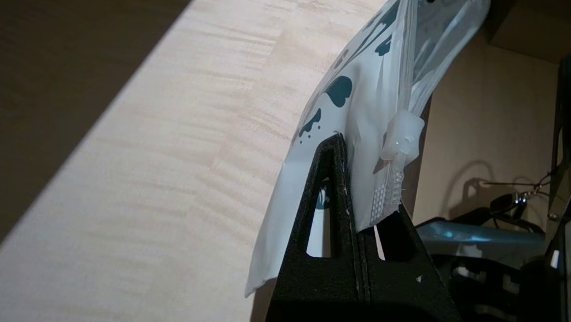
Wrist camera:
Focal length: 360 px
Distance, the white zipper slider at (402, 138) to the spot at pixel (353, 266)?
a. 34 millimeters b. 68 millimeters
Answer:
a.
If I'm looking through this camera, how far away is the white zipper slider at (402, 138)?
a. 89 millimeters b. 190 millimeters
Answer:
a.
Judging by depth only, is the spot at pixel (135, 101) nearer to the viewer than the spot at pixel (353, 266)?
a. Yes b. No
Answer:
b.
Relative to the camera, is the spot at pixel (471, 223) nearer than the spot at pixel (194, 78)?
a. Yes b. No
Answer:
b.
